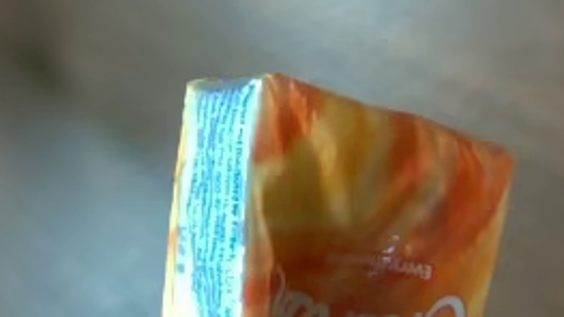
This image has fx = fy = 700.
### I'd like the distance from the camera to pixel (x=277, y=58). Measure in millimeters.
approximately 250mm

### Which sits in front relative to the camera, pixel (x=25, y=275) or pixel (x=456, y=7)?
pixel (x=456, y=7)

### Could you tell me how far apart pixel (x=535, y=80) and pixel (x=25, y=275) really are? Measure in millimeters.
approximately 238mm

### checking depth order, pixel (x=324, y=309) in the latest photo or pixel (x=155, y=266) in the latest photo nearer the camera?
pixel (x=324, y=309) in the latest photo

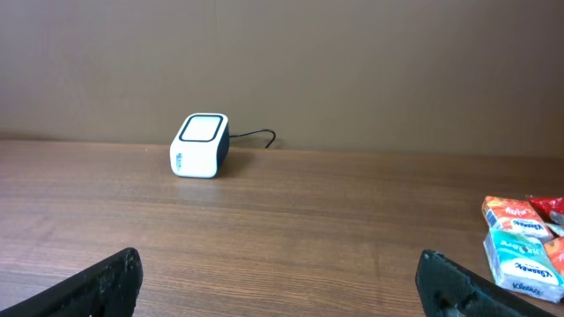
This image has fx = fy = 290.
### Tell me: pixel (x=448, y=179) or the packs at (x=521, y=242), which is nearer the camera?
the packs at (x=521, y=242)

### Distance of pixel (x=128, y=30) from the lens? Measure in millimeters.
approximately 580mm

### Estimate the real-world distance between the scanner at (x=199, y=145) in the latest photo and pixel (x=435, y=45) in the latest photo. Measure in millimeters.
approximately 465mm

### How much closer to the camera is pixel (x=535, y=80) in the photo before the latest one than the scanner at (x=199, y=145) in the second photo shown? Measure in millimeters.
301mm

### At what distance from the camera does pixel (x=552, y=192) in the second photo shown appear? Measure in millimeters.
approximately 461mm

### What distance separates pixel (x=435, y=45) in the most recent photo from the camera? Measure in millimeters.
approximately 517mm

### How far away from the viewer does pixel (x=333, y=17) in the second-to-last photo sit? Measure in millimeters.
approximately 238mm

